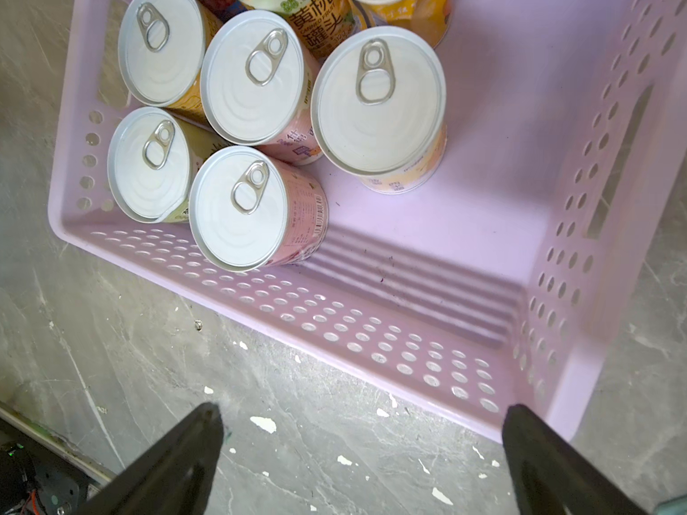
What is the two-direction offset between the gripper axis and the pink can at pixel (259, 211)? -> Move 6.2 cm left and 2.1 cm up.
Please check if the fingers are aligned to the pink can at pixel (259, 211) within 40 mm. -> No.
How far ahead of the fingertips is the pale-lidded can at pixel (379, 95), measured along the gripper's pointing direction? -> 12.2 cm more.
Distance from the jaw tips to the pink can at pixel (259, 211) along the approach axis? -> It's 11.9 cm.
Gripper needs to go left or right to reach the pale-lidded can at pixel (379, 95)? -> It's right for the pale-lidded can at pixel (379, 95).
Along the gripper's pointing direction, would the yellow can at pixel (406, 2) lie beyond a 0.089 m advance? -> Yes.
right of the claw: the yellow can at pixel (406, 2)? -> Yes.
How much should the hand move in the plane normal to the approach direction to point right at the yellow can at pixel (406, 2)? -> Shift 2.5 cm right and 12.4 cm up.
